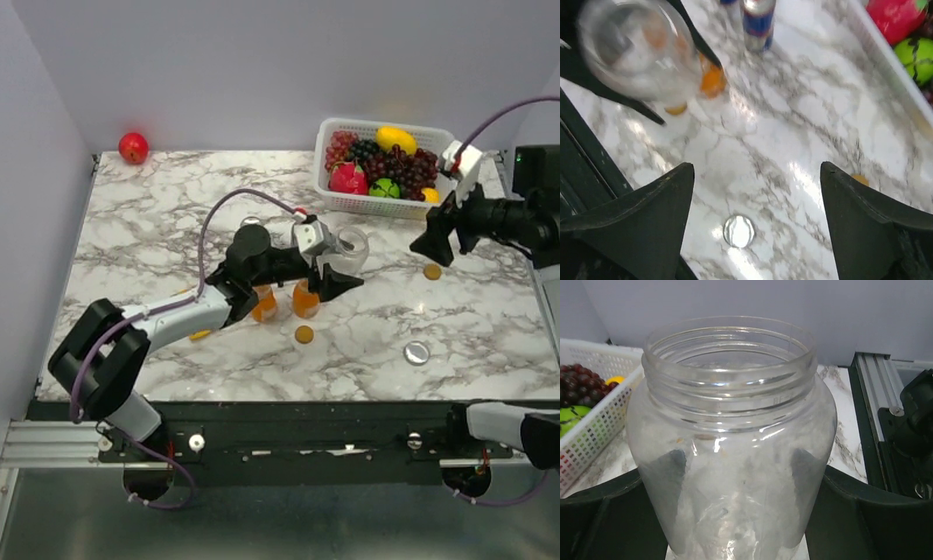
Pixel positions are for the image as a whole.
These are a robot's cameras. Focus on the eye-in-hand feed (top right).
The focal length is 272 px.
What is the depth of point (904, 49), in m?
0.425
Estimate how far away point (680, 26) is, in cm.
18.1
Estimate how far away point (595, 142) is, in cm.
47.7
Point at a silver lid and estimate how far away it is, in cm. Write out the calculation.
Pixel: (738, 230)
Endpoints: (738, 214), (738, 248)
Size in pixels = 248 - 214 = 34 px
Real size ~ 5.6 cm
Depth = focal length * real size / size in pixels = 272 * 5.6 / 34 = 44.8 cm
